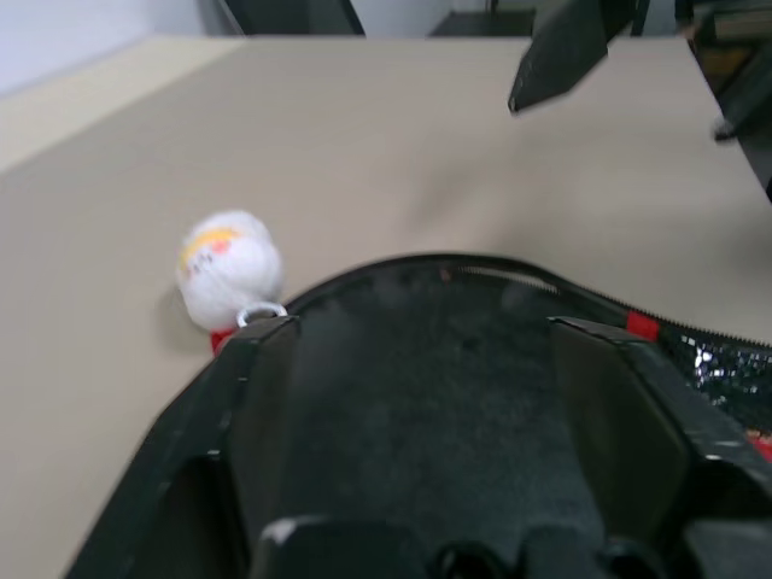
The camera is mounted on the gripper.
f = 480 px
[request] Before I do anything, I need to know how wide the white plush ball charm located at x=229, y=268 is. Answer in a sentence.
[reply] From the image, the width of the white plush ball charm located at x=229, y=268 is estimated at 5.2 cm.
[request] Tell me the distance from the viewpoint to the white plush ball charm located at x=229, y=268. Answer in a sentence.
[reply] The range from the camera to the white plush ball charm located at x=229, y=268 is 23.1 cm.
